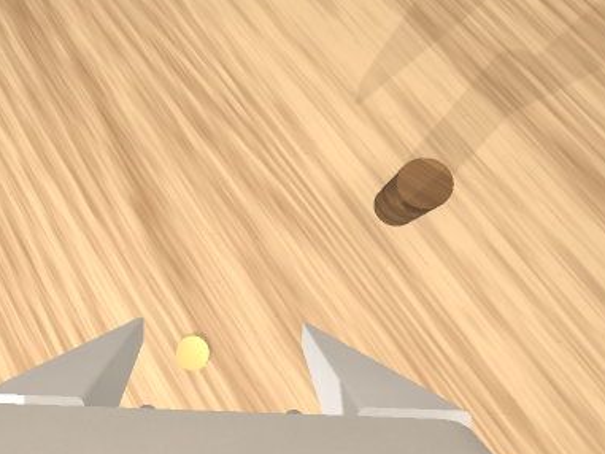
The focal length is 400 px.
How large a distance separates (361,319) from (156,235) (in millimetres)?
144

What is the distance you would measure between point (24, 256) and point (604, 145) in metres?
0.384

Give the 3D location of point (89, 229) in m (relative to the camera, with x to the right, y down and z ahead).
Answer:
(-0.152, 0.002, 0.261)

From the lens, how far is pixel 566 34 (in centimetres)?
29.8

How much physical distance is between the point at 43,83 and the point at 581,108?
1.212 ft

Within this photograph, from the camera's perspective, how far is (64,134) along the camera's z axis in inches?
10.67

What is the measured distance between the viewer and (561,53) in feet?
0.969

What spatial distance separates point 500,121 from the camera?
0.940ft

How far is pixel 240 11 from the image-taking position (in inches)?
11.48

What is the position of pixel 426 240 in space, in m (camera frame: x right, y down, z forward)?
(0.073, 0.008, 0.272)

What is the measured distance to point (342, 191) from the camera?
0.274 m

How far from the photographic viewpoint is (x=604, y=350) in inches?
10.54

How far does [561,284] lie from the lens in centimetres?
27.2
